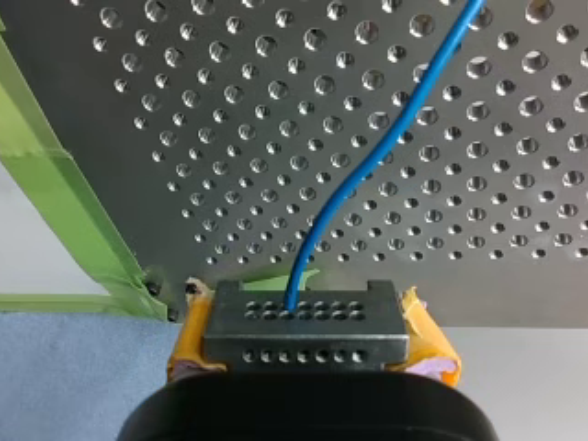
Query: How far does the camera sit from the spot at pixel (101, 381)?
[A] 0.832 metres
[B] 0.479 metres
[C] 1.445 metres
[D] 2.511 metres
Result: [B] 0.479 metres
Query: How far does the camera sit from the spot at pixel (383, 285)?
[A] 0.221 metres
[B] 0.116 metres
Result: [B] 0.116 metres
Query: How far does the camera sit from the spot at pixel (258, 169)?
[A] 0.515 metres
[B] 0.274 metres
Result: [B] 0.274 metres
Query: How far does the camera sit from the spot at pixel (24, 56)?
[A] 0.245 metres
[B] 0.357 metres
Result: [A] 0.245 metres
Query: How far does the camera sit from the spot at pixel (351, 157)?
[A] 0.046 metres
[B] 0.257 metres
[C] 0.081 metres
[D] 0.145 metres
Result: [B] 0.257 metres
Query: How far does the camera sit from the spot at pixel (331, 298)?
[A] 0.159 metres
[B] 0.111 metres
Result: [B] 0.111 metres
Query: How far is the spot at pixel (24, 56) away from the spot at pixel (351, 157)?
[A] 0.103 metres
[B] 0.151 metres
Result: [B] 0.151 metres
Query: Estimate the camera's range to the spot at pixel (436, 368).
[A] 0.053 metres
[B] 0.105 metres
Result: [B] 0.105 metres
